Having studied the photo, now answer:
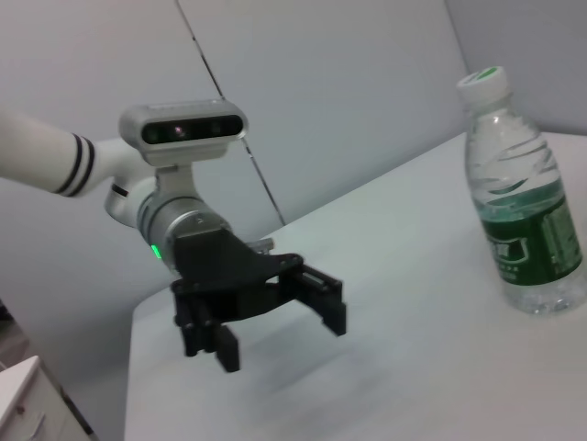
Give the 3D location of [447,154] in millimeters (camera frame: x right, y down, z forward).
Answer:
(220, -100, 832)

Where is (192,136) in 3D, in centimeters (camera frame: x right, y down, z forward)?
(-7.7, -6.1, 39.8)

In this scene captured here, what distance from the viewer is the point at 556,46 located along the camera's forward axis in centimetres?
66.0

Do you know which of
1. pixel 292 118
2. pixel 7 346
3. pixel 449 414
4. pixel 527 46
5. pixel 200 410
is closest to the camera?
pixel 449 414

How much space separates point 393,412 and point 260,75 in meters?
0.56

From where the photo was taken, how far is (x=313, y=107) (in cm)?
84.0

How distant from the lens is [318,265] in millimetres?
659

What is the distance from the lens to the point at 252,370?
505 mm

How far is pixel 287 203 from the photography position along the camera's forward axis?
0.87m

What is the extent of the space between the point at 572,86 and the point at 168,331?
56.4cm

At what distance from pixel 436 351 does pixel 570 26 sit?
1.383 feet

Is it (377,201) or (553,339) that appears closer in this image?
(553,339)

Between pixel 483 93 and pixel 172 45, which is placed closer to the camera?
pixel 483 93

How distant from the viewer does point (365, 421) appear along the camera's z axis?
383 mm

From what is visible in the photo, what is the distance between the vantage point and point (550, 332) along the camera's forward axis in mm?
387

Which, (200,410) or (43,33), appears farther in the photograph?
(43,33)

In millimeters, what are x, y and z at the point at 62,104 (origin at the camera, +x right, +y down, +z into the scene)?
(-315, -156, 746)

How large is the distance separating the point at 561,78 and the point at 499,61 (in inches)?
5.00

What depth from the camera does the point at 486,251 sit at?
20.65 inches

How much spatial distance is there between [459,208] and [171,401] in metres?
0.37

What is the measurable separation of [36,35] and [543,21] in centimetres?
62.8

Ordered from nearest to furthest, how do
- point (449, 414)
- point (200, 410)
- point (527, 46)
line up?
1. point (449, 414)
2. point (200, 410)
3. point (527, 46)

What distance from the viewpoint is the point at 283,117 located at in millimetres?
833
